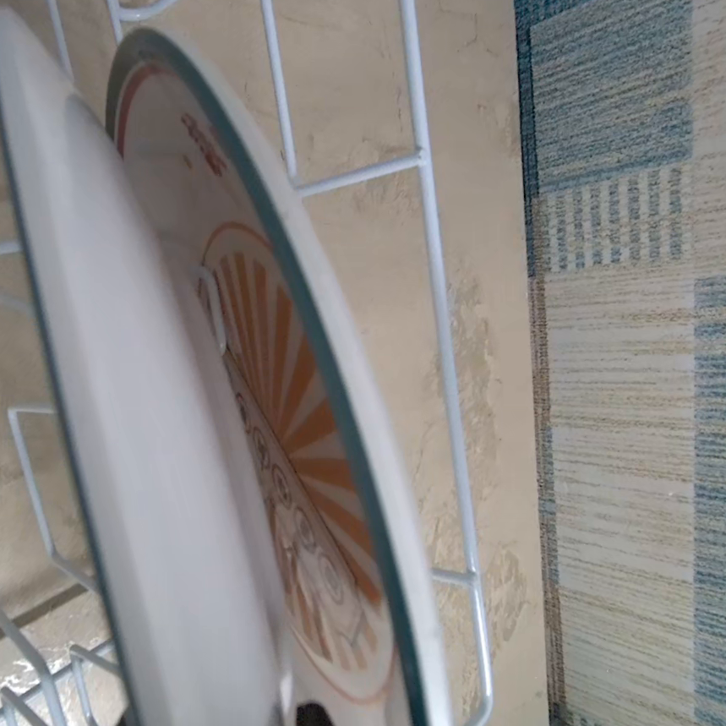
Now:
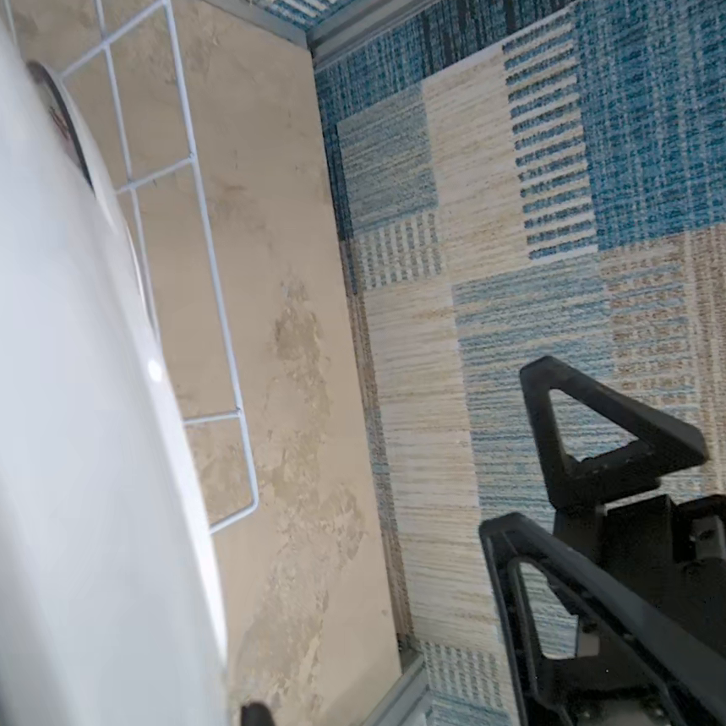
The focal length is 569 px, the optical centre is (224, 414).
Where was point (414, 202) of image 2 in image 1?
[649, 150]
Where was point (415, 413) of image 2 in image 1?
[605, 445]
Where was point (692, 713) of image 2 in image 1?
moved
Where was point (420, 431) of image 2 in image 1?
[610, 470]
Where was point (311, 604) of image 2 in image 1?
[457, 711]
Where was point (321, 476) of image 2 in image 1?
[480, 543]
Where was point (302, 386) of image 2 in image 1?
[466, 427]
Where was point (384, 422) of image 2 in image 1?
[556, 449]
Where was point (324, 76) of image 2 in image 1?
out of view
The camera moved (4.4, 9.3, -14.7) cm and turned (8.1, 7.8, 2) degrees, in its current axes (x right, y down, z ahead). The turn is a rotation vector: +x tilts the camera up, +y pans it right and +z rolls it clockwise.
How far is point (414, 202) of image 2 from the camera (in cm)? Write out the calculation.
Match in image 1: (649, 150)
Lens distortion: small, but non-square pixels can throw off triangulation
Depth by eye: about 65.8 cm
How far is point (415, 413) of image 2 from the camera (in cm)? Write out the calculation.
Match in image 1: (605, 445)
Lens distortion: small
Corrected for the turn = (605, 445) rotated by (-8.1, -7.8, -2) degrees = (508, 510)
Disparity in y = 510 - 413 = 97 px
Pixels from centre = 510 - 414 = 96 px
Depth = (focal length * move down - pixels from centre * move ahead) / disparity = (569 * 9.3 - 96 * (-14.7)) / 97 = (5291.7 - (-1411.2)) / 97 = 6702.9 / 97 = 69.1 cm
